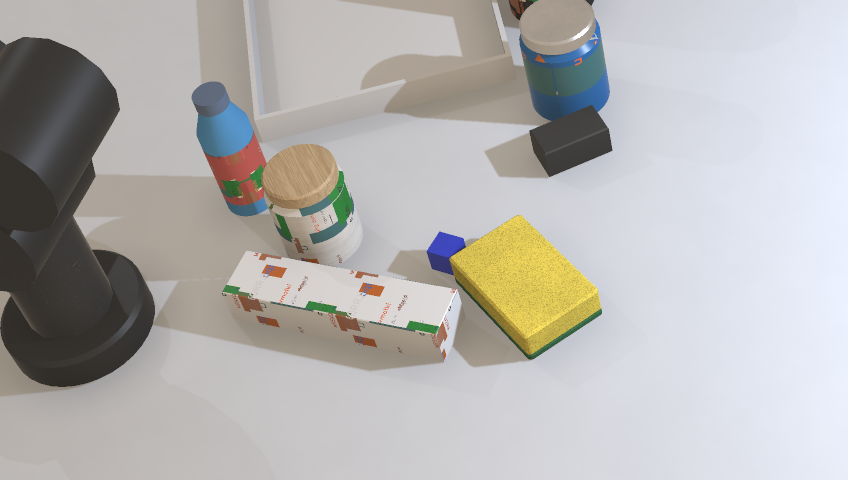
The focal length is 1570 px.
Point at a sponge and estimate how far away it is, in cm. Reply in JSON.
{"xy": [526, 286], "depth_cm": 125.2}
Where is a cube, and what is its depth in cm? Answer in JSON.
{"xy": [444, 251], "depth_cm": 130.5}
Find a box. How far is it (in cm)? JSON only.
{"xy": [345, 305], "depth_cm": 127.1}
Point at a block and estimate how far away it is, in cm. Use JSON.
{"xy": [571, 140], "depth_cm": 135.0}
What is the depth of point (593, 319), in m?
1.254
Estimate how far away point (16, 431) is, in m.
1.303
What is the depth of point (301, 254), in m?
1.334
